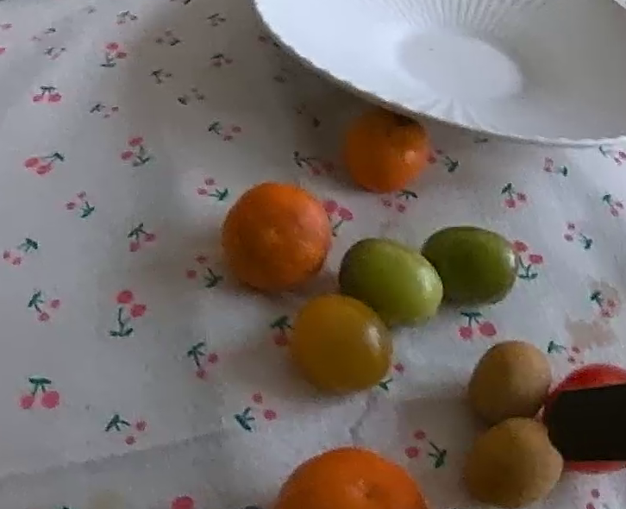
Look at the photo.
Operator: closest to cam between the point at (269, 50) and the point at (466, 507)? Tell me briefly.
Robot: The point at (466, 507) is the nearer one.
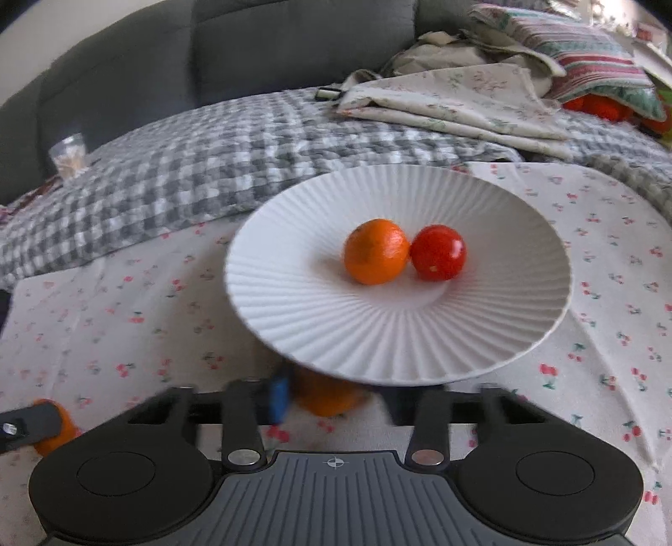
Operator: closest to cam between the point at (588, 306) and the point at (400, 180)? Tell me briefly.
Robot: The point at (588, 306) is the nearer one.
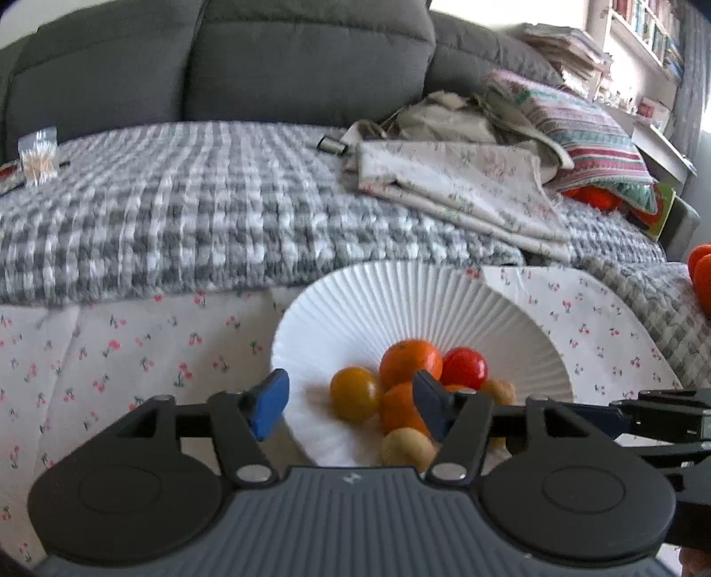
Operator: closest to cam between the point at (285, 456) and the point at (468, 122)? Tell me briefly.
Robot: The point at (285, 456) is the nearer one.
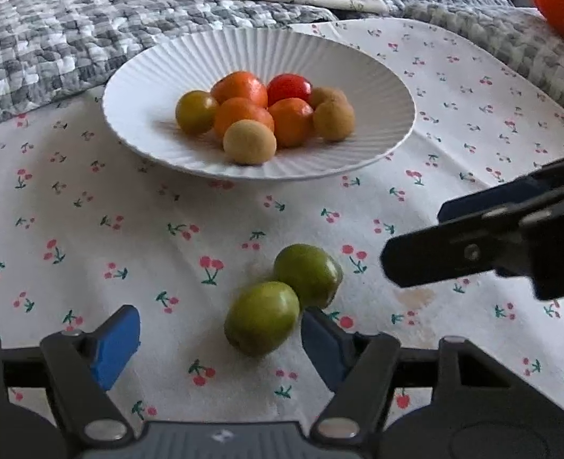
Operator: closest to cam between the point at (322, 257) and the point at (413, 195)? Tell me briefly.
Robot: The point at (322, 257) is the nearer one.
